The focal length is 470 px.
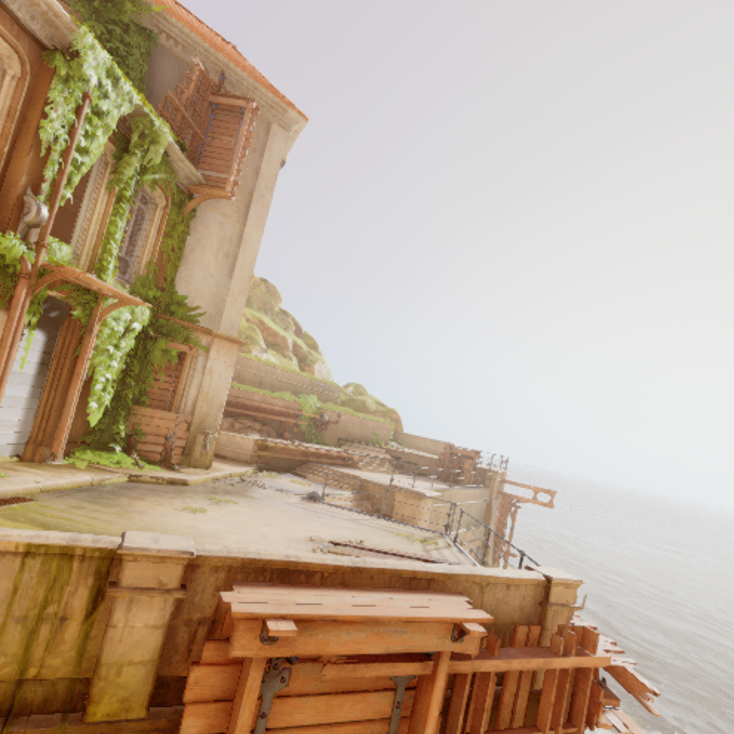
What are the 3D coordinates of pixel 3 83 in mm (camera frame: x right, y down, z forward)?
(-6794, -5299, 9821)

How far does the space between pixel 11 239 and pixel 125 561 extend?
835cm

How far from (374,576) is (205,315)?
13003 mm

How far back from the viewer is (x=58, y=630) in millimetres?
4186

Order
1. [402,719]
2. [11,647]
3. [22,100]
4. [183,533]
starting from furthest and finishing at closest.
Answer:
1. [22,100]
2. [183,533]
3. [402,719]
4. [11,647]

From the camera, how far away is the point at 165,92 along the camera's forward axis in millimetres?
15307

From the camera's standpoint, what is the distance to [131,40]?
566 inches

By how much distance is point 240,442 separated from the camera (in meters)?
19.7

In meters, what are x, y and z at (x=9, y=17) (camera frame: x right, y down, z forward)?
(-6.45, -6.33, 9.53)

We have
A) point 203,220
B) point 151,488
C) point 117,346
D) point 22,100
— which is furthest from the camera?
point 203,220

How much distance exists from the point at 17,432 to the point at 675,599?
5577 centimetres

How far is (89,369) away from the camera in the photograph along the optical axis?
12.8m

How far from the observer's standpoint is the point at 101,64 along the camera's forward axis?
426 inches

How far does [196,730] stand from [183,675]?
48 cm

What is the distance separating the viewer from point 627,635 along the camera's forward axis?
3116cm

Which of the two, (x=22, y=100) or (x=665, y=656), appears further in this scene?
(x=665, y=656)

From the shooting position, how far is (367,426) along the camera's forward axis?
91.3ft

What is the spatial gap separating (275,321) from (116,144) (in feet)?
83.0

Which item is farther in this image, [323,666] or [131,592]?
[323,666]

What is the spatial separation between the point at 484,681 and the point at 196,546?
3756 millimetres

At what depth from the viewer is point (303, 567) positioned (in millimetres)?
4970

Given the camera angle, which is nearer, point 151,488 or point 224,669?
point 224,669

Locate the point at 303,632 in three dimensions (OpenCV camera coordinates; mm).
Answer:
(-572, 2446, 4291)
